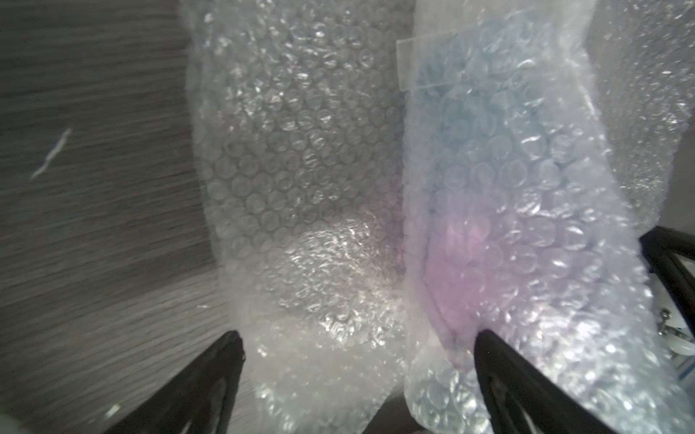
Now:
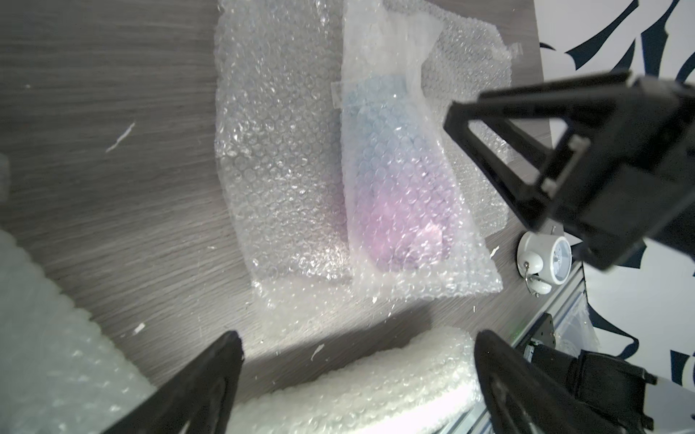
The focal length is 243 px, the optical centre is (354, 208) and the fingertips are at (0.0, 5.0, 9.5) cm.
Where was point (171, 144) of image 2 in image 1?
[131, 160]
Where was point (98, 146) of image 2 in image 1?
[18, 169]
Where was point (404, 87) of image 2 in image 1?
[553, 43]
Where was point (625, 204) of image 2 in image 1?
out of view
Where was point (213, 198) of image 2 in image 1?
[201, 238]
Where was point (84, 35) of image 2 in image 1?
out of view
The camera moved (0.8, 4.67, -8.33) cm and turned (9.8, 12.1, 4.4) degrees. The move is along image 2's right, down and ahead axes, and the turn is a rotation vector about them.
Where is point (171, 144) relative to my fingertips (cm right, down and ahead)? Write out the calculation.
Match in image 1: (131, 160)
Lens distortion: small
Corrected for the turn = (131, 160) rotated by (-9.8, -12.1, -4.4) degrees = (14, 219)
Disparity in x = 14 - 171 = -157 px
Pixels from centre = 14 - 354 = -340 px
Depth = (focal length * move right - pixels from centre * move ahead) / disparity = (243 * 0.8 - (-340) * (-8.33)) / (-157) = (194.4 - 2832.2) / (-157) = -2637.8 / (-157) = 16.8 cm
Right of the camera ~ -12.7 cm
Down from the camera ~ -4.2 cm
Offset = (right, down, depth) - fingertips = (-12.7, -4.2, 16.8) - (0.0, 5.0, 9.5) = (-12.7, -9.2, 7.3) cm
Would closing now pinch that exact spot? no
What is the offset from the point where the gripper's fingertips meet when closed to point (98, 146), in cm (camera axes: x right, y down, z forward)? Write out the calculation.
Match in image 1: (18, 169)
Lens distortion: small
Corrected for the turn = (18, 169) rotated by (-9.8, -12.1, -4.4) degrees = (-196, 243)
Disparity in x = -196 - 98 = -294 px
Pixels from centre = -196 - 354 = -550 px
Depth = (focal length * move right - pixels from centre * move ahead) / disparity = (243 * 0.8 - (-550) * (-8.33)) / (-294) = (194.4 - 4581.5) / (-294) = -4387.1 / (-294) = 14.9 cm
Right of the camera ~ -15.8 cm
Down from the camera ~ -3.6 cm
Offset = (right, down, depth) - fingertips = (-15.8, -3.6, 14.9) - (0.0, 5.0, 9.5) = (-15.8, -8.6, 5.4) cm
Would closing now pinch that exact spot? no
